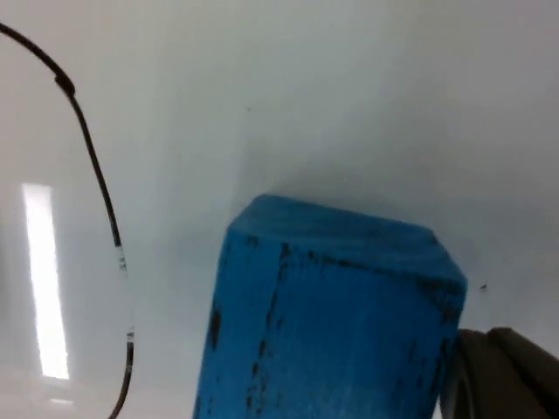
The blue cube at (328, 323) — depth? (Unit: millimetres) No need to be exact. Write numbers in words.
One hundred four millimetres
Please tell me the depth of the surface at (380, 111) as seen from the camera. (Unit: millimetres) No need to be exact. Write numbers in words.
One hundred forty-four millimetres
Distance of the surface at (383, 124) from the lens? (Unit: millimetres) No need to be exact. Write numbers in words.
One hundred forty-four millimetres
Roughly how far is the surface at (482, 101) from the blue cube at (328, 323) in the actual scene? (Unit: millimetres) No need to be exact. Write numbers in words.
Seventy-six millimetres
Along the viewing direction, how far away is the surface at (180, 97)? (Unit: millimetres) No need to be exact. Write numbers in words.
One hundred fifty-one millimetres
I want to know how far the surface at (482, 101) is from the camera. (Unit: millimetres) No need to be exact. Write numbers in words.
One hundred thirty-nine millimetres
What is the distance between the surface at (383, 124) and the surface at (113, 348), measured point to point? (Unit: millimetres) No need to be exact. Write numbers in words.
One hundred eight millimetres
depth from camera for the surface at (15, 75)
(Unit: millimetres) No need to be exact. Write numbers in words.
One hundred fifty-eight millimetres
